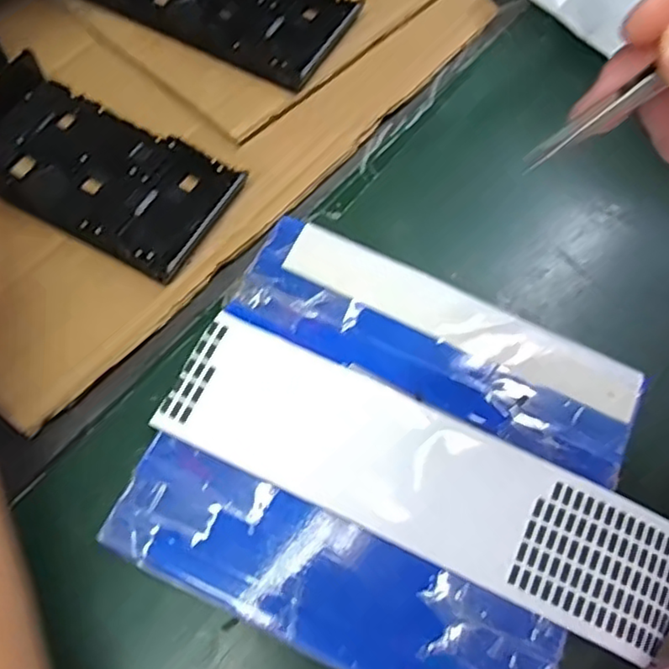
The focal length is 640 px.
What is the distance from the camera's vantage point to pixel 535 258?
356 millimetres

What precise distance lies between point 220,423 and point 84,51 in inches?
9.53

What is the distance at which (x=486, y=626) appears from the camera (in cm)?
26.6

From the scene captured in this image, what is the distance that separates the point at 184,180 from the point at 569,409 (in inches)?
9.04

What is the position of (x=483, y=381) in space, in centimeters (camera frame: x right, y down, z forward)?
(7.3, 2.4, 31.3)

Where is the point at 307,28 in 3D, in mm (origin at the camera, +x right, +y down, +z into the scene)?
(-16, -178, 389)

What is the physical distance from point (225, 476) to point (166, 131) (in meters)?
0.193

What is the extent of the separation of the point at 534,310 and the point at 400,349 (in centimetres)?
8.1

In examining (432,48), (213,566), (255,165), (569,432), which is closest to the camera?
(213,566)

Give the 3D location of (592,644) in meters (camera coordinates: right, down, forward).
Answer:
(0.112, 0.134, 0.267)

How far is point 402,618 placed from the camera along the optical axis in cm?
26.4

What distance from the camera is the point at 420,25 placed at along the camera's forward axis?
40.6cm

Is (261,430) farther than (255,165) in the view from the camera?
No

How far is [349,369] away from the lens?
12.02 inches

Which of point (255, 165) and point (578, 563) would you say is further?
point (255, 165)

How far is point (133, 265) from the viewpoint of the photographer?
0.318 m

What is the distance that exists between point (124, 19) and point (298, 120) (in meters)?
0.129

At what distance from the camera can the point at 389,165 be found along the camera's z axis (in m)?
0.370

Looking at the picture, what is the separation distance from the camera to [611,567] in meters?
0.278

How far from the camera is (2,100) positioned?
355 mm

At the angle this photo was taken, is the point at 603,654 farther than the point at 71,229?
No

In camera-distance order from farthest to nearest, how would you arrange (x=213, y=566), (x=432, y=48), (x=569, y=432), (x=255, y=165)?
(x=432, y=48)
(x=255, y=165)
(x=569, y=432)
(x=213, y=566)

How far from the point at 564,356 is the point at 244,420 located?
164 mm
